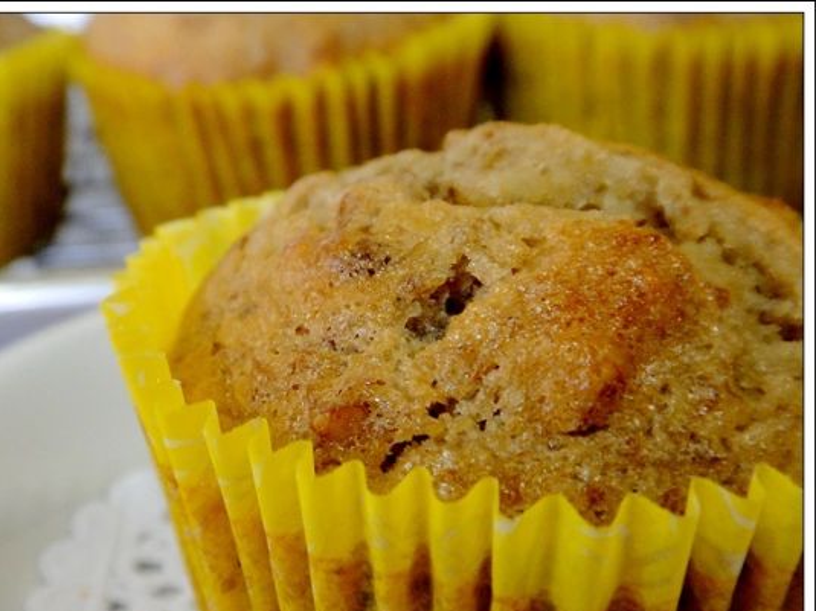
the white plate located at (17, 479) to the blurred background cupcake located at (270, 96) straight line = 8.3 centimetres
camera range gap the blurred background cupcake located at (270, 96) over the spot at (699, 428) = 11.1 centimetres
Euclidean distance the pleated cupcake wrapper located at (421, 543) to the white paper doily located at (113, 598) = 5.8 centimetres
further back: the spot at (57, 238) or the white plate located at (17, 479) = The spot at (57, 238)
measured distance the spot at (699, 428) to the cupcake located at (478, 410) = 2.0 centimetres
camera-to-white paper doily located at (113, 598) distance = 19.5 centimetres
